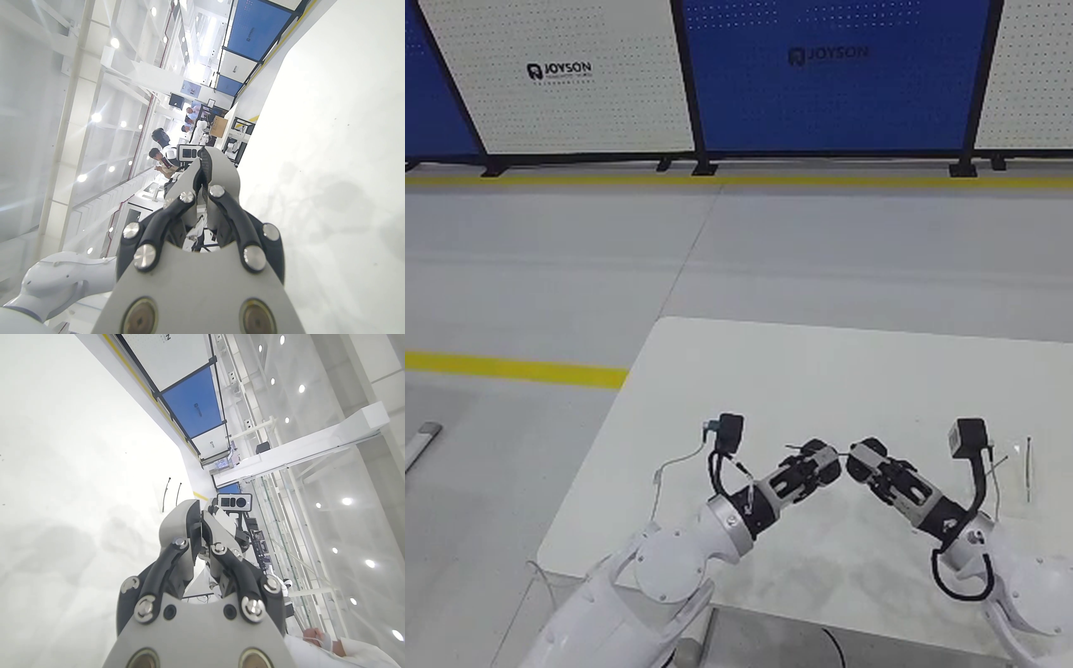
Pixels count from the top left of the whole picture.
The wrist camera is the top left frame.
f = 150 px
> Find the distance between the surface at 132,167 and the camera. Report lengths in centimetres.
513.0 cm
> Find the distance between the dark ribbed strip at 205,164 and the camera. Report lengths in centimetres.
11.6 cm
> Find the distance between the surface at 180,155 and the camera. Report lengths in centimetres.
26.7 cm
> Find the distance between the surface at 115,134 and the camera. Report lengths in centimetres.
392.3 cm
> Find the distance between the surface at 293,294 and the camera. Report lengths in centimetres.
17.6 cm
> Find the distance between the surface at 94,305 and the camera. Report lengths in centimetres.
251.4 cm
